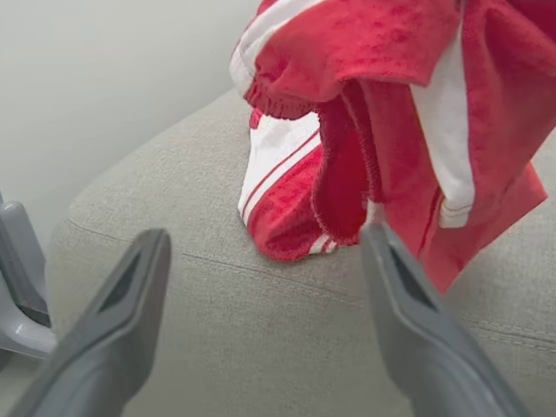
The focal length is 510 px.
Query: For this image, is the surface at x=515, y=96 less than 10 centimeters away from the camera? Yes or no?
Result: No
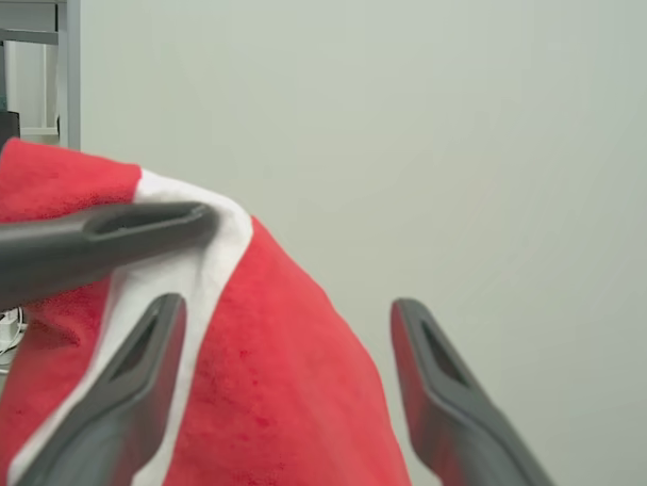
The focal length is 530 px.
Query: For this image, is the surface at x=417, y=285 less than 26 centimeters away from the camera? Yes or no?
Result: No
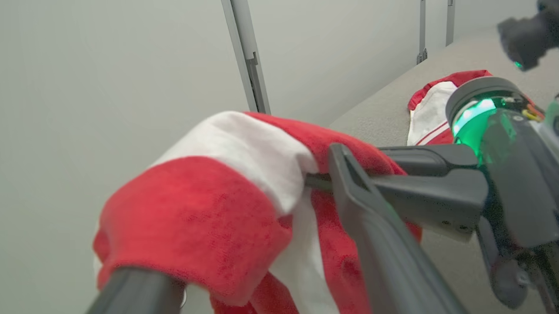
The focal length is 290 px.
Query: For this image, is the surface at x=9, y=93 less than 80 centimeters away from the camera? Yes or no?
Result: Yes
